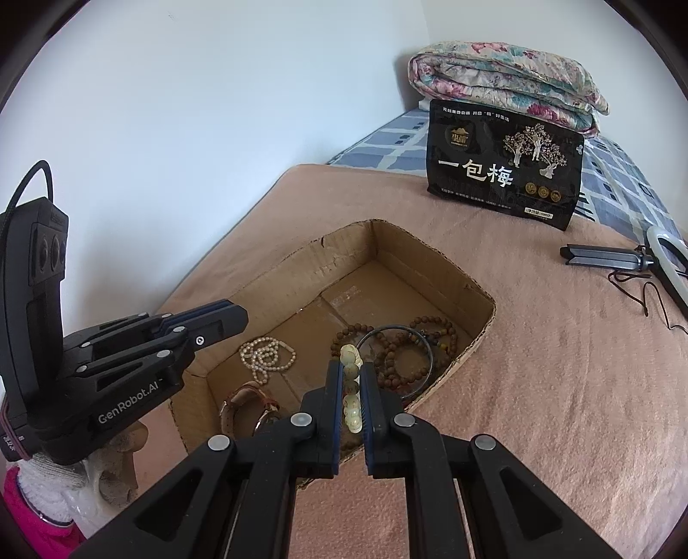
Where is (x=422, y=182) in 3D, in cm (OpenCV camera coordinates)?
(13.0, -19.7, 40.5)

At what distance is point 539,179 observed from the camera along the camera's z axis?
0.27m

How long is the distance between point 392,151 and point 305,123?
0.22 meters

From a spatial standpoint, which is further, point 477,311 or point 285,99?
point 285,99

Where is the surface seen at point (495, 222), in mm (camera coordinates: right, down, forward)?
(212, -108, 321)

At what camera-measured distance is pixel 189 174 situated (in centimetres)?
33.9

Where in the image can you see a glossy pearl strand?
(265, 357)

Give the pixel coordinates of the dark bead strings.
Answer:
(400, 353)

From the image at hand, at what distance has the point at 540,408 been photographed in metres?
0.17

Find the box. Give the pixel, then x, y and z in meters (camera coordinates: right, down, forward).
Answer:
(434, 258), at (0.079, -0.036, 0.224)

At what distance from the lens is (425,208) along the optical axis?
363 mm

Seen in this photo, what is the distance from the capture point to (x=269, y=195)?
46.8 centimetres

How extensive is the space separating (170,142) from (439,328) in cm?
44.8

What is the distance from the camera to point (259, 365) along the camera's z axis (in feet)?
0.81

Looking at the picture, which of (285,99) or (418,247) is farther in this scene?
(285,99)

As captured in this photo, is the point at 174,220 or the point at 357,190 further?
the point at 357,190

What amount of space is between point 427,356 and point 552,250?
0.24m

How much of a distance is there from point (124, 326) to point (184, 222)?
298 millimetres

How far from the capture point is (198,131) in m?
0.32

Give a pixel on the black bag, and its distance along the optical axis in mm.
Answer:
(503,166), 288 mm

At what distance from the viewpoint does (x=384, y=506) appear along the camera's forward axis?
15.6 centimetres
